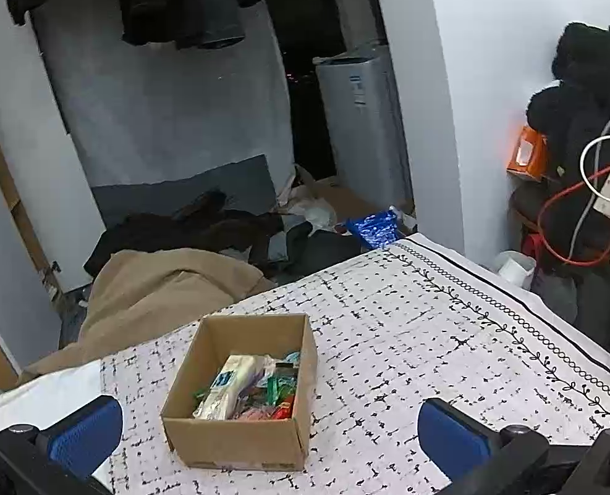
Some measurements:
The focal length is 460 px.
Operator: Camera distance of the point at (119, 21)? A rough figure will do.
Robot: 71in
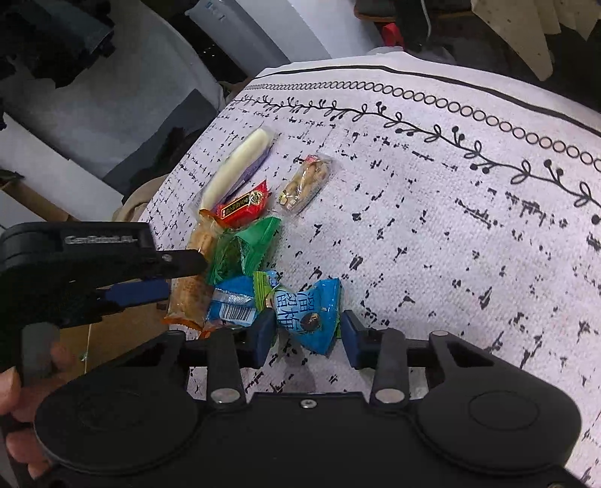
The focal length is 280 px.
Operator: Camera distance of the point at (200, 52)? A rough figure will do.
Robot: 58in
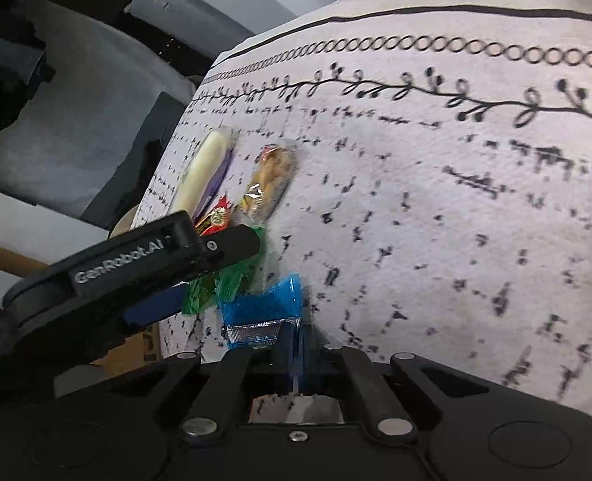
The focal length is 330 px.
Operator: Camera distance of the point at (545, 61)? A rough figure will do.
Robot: 4in
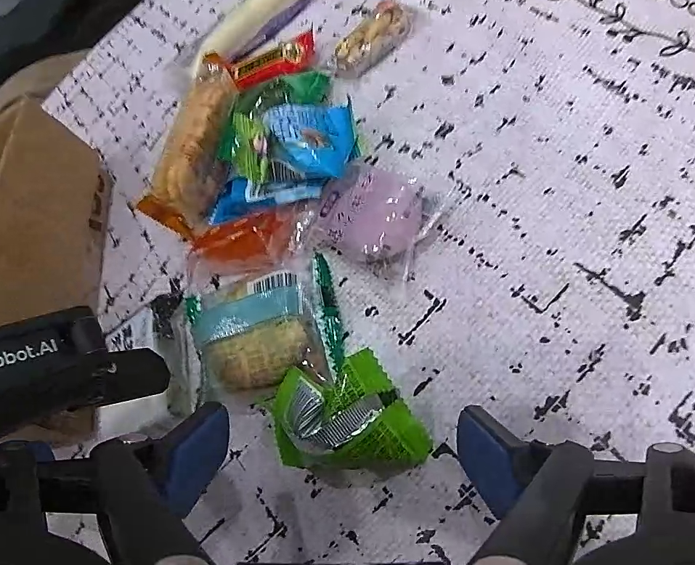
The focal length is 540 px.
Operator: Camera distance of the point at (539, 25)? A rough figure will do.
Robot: 9in
